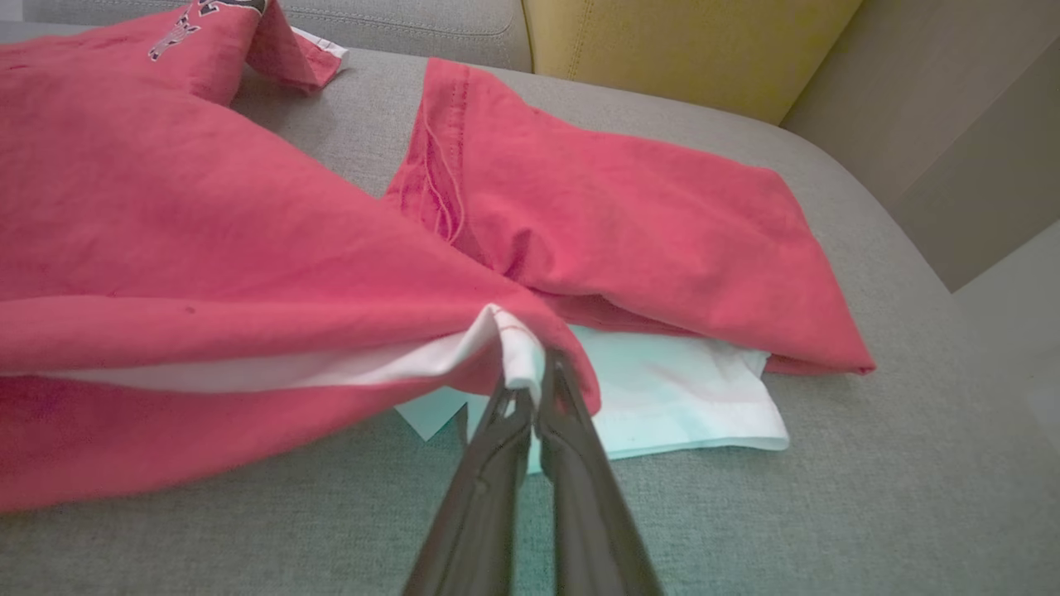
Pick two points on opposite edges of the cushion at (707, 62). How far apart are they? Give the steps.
True span ≈ 33.3 cm
Edges: (532, 62), (821, 62)
Span in the image = 821 − 532 = 289 px
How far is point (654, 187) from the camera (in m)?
0.188
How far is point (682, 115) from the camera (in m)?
0.351
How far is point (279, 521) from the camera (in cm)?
12.3
